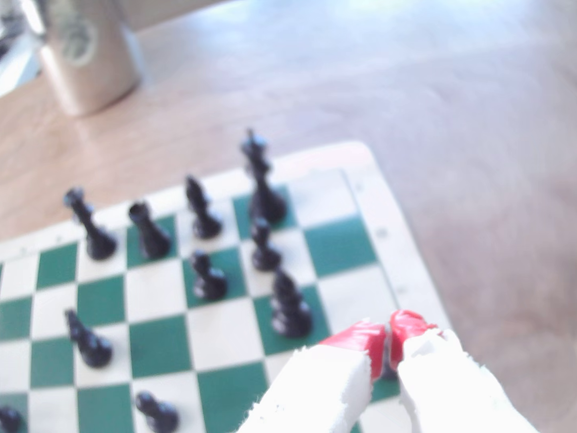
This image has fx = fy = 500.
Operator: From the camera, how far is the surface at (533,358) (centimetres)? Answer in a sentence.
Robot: The camera is separated from the surface at (533,358) by 22.8 cm.
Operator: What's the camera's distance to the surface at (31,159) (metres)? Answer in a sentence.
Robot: Measured from the camera, the surface at (31,159) is 0.395 m away.
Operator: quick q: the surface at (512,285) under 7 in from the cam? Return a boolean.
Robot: false
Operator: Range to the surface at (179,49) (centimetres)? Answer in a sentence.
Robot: From where the picture was taken, the surface at (179,49) is about 49.5 cm away.
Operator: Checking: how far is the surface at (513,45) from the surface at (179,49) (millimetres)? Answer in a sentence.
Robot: The direct distance between the surface at (513,45) and the surface at (179,49) works out to 358 mm.
